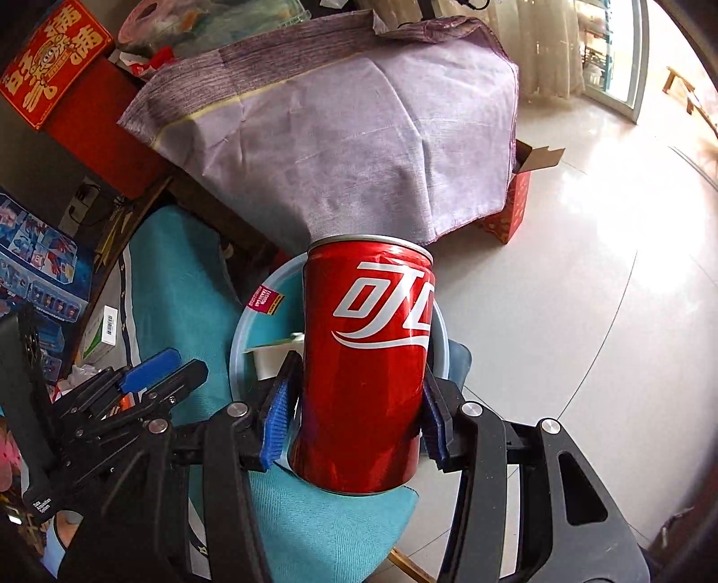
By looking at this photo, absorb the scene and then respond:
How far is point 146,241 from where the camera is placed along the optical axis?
0.408m

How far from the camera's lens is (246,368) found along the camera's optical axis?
0.288 meters

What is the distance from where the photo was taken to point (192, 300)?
32.8 centimetres

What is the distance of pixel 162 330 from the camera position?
27.9 cm

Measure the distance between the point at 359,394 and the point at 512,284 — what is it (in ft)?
2.132

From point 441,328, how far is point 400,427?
14.4cm

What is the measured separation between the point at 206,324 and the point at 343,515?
0.272 metres

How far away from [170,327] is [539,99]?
1484mm

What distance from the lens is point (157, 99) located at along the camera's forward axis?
0.279 meters

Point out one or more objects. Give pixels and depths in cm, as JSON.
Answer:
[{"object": "red cola can", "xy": [368, 359], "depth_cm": 8.5}]

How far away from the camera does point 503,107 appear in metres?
0.309

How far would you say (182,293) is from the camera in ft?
1.059

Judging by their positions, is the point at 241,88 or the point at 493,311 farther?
the point at 493,311

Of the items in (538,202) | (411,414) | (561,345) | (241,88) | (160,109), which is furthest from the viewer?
(538,202)

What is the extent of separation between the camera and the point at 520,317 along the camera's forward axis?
567 millimetres

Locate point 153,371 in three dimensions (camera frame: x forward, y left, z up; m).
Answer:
(0.165, 0.157, -0.064)

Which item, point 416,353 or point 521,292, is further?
point 521,292

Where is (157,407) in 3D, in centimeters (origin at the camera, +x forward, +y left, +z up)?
(11.6, 11.2, -6.7)
